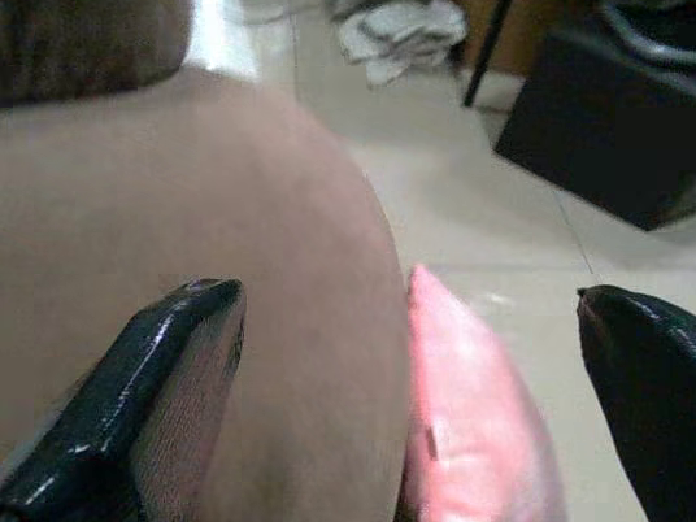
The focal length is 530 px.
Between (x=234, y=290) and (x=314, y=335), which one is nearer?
(x=234, y=290)

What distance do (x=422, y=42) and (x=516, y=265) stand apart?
2.254ft

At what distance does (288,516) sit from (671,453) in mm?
291

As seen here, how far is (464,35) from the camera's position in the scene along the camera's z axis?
137.5cm

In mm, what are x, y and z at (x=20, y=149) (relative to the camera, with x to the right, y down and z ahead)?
(-297, -101, 492)

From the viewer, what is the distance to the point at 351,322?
0.422 m

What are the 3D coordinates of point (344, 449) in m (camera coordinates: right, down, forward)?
(-0.002, 0.127, 0.359)

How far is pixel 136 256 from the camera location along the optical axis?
16.07 inches

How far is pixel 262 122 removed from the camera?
56.6 centimetres

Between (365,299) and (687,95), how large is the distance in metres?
0.818

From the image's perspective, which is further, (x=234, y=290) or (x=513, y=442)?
(x=513, y=442)

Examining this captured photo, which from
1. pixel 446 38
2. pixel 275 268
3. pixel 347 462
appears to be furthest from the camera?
pixel 446 38

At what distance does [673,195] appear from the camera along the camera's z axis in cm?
104.5

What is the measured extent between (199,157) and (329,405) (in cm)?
26.7

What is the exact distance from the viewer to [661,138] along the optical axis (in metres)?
0.985

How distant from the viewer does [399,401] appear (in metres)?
0.412

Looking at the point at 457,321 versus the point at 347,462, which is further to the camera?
the point at 457,321

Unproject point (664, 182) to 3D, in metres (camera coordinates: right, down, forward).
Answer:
(0.635, -0.158, 1.038)

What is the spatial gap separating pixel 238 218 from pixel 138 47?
25.6 centimetres

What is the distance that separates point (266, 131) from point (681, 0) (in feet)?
3.194

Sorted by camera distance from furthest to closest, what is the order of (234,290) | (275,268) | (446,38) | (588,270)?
(446,38), (588,270), (275,268), (234,290)

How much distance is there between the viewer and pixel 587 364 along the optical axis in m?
0.102

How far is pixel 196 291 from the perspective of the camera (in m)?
0.090
